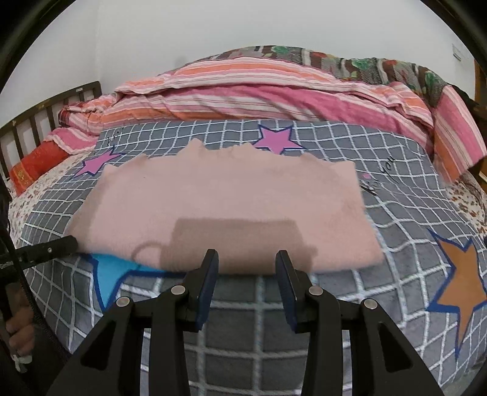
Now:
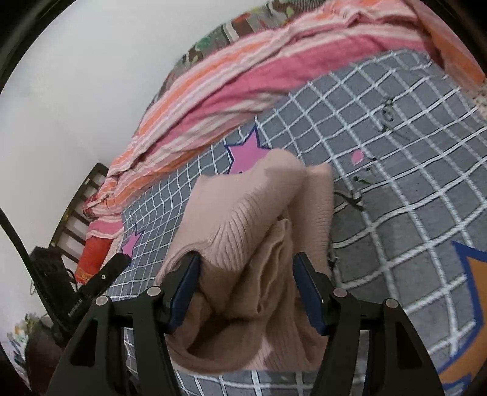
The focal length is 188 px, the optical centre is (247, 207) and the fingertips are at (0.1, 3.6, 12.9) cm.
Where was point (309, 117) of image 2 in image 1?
[335, 142]
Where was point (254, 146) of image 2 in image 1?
[286, 138]
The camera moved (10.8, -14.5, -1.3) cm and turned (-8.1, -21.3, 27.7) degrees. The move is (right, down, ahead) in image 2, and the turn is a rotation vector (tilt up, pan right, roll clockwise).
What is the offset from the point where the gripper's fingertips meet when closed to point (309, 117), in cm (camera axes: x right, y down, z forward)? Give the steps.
In image 1: (335, 142)
Lens distortion: too large to triangulate
Depth ≈ 27.3 cm
Right of the camera ≈ 10.3 cm
Down from the camera ≈ -14.9 cm
Offset = (right, down, depth) − fingertips = (10.3, -14.9, 27.3) − (0.1, 3.6, 12.9) = (10.2, -18.5, 14.4) cm
Between the fingers? no
